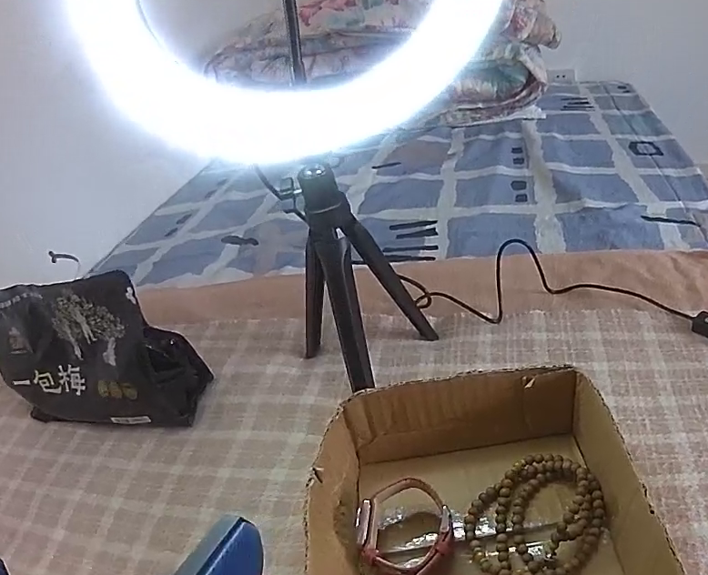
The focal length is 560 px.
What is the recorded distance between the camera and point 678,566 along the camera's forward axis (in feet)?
0.665

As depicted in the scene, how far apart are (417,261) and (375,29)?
2.020ft

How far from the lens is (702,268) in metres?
0.508

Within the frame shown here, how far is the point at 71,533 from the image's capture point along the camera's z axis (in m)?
0.392

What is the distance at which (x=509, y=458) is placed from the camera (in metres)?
0.357

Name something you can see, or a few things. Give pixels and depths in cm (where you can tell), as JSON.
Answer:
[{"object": "brown bead necklace", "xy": [540, 532]}, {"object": "cardboard box", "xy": [647, 522], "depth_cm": 23.9}]

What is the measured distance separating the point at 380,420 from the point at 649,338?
249 mm

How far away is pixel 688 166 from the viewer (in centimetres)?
79.9

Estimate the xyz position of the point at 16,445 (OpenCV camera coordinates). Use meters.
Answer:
(-0.372, 0.148, 0.505)

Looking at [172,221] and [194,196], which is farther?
[194,196]

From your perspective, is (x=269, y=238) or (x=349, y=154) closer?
(x=269, y=238)

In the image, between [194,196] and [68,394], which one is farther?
[194,196]

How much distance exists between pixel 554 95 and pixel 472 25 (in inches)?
44.21

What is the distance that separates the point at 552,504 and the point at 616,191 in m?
0.579

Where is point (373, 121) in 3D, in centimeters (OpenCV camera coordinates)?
(0.9, -10.3, 34.0)

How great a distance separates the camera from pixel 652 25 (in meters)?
1.310

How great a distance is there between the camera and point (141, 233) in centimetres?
99.6

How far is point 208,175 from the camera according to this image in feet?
3.978
